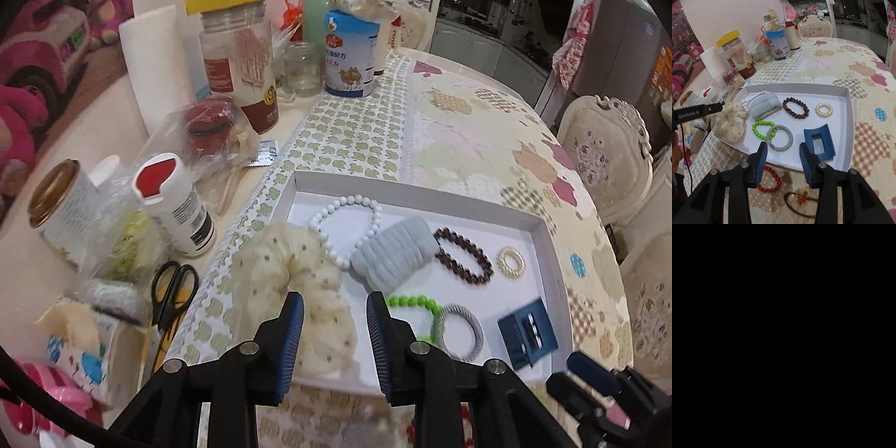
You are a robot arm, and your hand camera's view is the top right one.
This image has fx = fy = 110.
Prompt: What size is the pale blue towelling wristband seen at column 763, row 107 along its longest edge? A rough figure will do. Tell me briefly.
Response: About 82 mm.

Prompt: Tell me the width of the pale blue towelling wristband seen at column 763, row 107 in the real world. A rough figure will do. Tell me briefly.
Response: That'd be about 56 mm.

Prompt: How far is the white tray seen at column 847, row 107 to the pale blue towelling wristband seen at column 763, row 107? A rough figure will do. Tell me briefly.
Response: About 209 mm apart.

